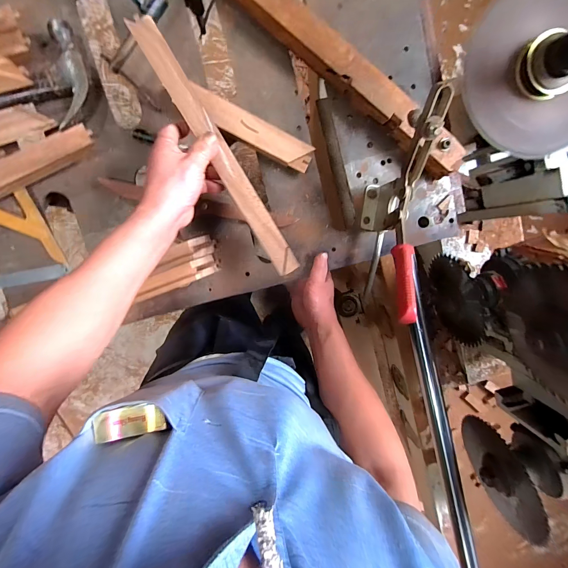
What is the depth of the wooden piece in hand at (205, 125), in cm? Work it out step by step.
Edge pixels: (136, 17), (291, 273)
Physical size ≈ 37.8 cm
Size in the image = √((291 - 136)² + (273 - 17)²) = 299 px
Focal length ≈ 310 px
Depth = focal length × physical size / size in the image = 310 × 37.8 / 299 = 39.2 cm
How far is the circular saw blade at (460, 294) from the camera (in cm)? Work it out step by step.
Edge pixels: (449, 256), (466, 344)
Physical size ≈ 18.0 cm
Size in the image = √((466 - 449)² + (344 - 256)²) = 90 px
Depth = focal length × physical size / size in the image = 310 × 18.0 / 90 = 62.0 cm
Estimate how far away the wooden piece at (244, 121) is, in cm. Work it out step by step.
Edge pixels: (194, 93), (312, 157)
Physical size ≈ 19.3 cm
Size in the image = √((312 - 194)² + (157 - 93)²) = 134 px
Depth = focal length × physical size / size in the image = 310 × 19.3 / 134 = 44.6 cm
